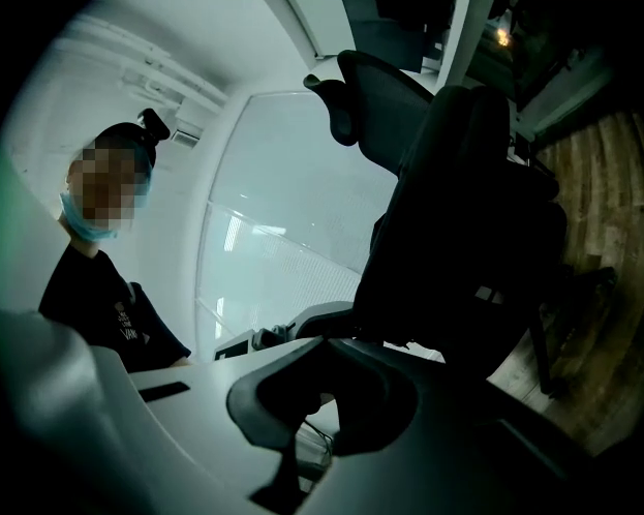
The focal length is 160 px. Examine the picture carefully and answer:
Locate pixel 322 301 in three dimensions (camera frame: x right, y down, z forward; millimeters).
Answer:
(-1, 314, 1094)

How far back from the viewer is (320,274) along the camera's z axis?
1.08m

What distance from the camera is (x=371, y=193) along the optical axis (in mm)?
906

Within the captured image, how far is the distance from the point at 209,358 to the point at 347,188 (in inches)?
115.01

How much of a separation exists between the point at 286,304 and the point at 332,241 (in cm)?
61.9

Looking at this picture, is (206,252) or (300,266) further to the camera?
(206,252)

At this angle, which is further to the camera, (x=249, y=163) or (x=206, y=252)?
(x=206, y=252)

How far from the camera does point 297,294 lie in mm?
1159

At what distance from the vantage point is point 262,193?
1188mm

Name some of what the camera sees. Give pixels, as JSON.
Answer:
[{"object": "person", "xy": [95, 294]}]

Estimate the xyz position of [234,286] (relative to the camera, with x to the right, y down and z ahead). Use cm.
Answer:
(-86.0, 28.7, 140.9)

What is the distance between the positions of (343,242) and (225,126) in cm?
184.0

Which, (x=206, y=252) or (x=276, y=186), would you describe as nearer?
(x=276, y=186)

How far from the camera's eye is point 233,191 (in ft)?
4.28

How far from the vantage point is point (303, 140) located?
1.02 metres

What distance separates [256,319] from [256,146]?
1569mm

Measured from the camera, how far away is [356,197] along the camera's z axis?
941 millimetres

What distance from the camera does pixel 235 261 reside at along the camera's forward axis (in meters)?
1.36
